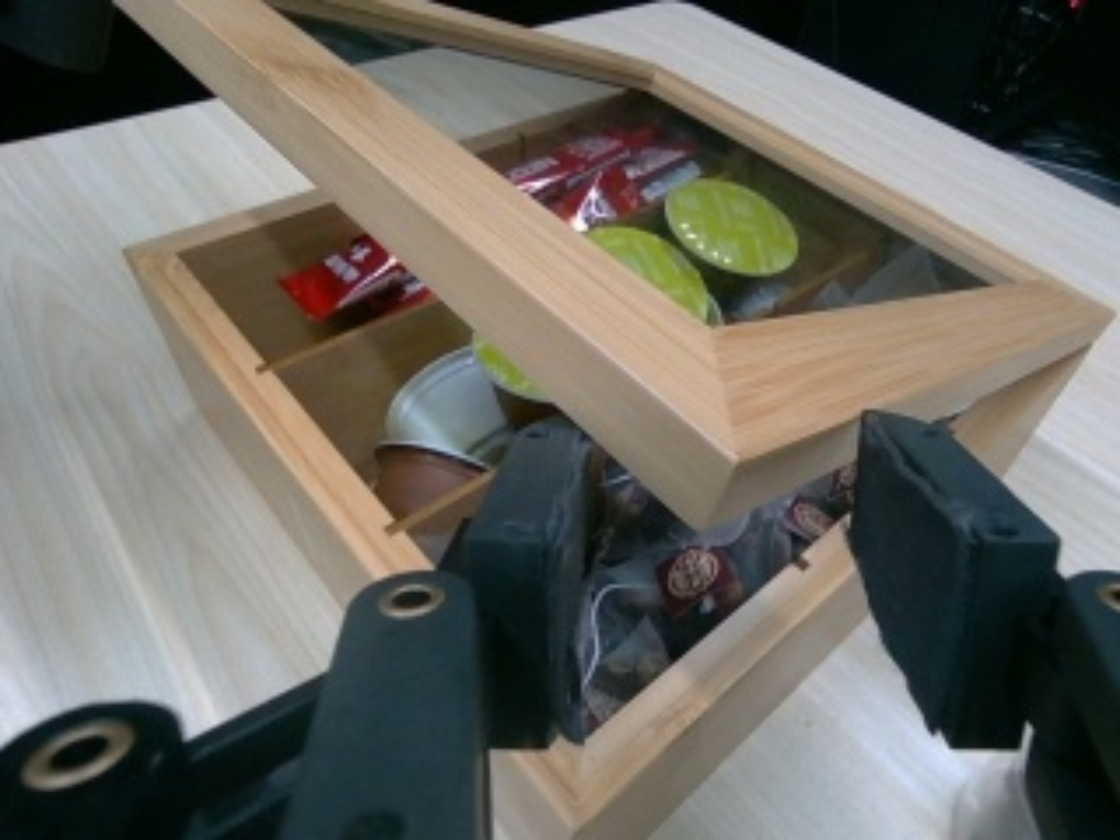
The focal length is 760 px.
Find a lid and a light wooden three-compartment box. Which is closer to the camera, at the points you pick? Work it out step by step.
Lid: pixel (579, 148), depth: about 29.6 cm
Light wooden three-compartment box: pixel (722, 407), depth: about 9.7 cm
Comparison: 9.7 < 29.6
Closer to the camera: light wooden three-compartment box
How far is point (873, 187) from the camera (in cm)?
29.7
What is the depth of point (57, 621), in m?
0.232
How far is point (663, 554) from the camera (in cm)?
21.6
